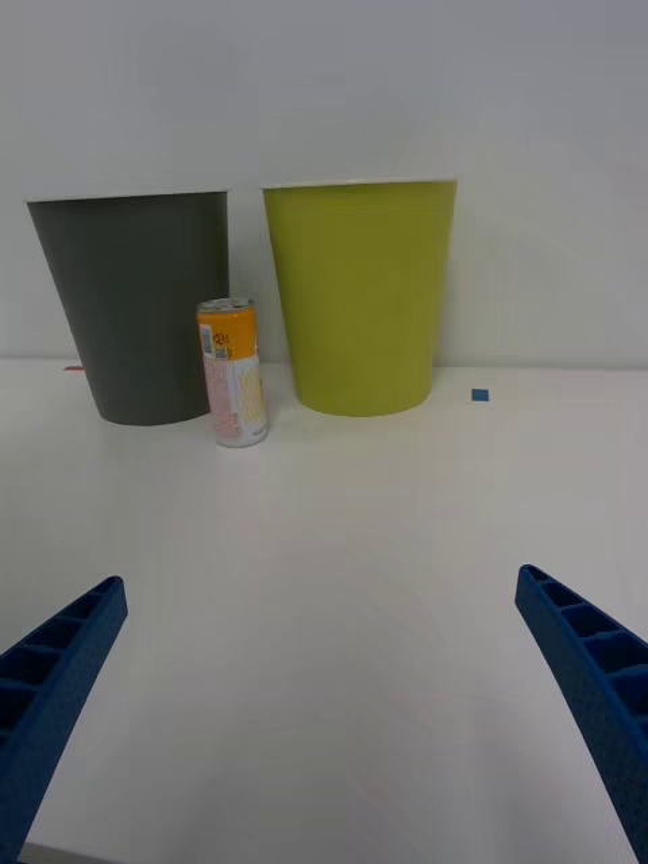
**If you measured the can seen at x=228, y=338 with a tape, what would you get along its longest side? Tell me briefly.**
138 mm or so.

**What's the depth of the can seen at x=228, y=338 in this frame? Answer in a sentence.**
It's 464 mm away.

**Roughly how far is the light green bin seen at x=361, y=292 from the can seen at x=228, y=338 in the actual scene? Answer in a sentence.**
They're about 133 mm apart.

